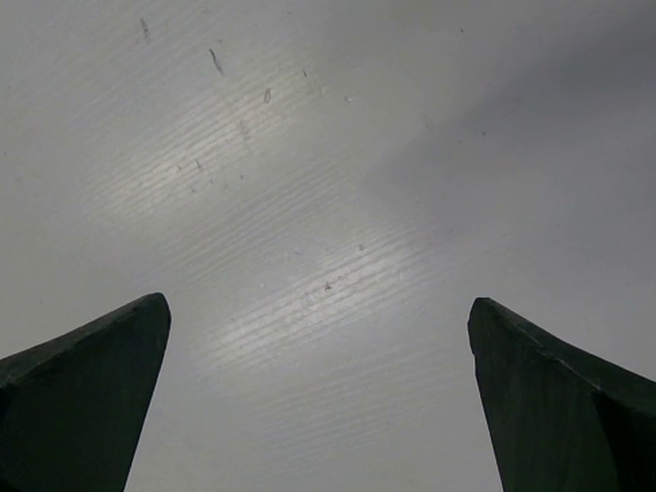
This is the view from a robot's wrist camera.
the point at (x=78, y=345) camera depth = 10.4 centimetres.
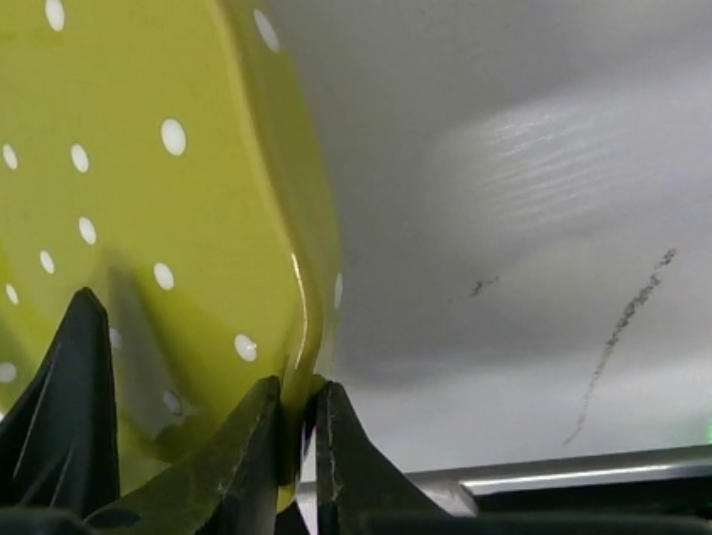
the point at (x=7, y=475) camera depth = 17.1 centimetres.
